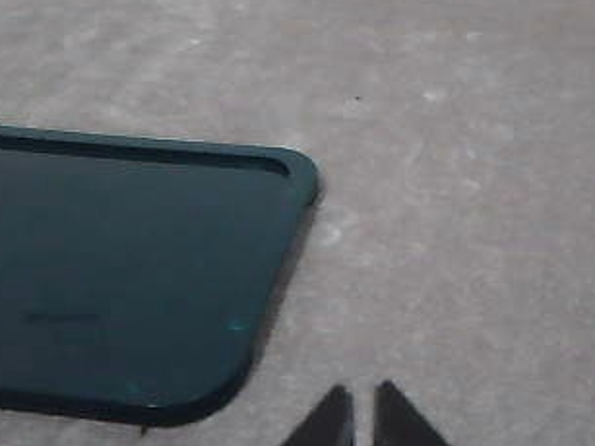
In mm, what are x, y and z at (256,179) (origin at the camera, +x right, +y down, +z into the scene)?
(-18, -20, 392)

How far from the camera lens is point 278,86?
47.9 cm

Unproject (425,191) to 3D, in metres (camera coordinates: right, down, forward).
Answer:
(0.057, -0.014, 0.388)

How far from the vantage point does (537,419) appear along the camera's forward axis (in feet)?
0.901

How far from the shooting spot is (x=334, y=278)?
338 mm

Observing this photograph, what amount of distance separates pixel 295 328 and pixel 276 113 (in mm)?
167

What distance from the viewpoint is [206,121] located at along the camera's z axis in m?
0.448

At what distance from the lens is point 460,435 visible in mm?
271

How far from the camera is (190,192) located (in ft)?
1.262

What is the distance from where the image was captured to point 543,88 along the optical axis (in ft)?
1.533

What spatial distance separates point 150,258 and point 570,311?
162 mm

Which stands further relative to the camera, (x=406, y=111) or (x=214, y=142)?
(x=406, y=111)

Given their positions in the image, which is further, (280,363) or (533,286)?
(533,286)

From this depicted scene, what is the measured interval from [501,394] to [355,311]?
0.064 meters

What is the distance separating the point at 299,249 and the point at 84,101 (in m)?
0.177

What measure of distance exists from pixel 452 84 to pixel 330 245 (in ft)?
0.535

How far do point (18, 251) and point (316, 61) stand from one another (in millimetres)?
222

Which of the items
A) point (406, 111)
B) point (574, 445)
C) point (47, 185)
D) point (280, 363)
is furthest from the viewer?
point (406, 111)

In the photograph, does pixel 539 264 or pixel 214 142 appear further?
pixel 214 142

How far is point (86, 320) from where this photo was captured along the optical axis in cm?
31.7

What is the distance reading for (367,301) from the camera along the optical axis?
0.326 meters

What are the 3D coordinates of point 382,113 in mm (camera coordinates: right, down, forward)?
(44, -57, 449)

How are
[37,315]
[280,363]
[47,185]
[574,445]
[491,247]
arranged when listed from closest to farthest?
[574,445], [280,363], [37,315], [491,247], [47,185]
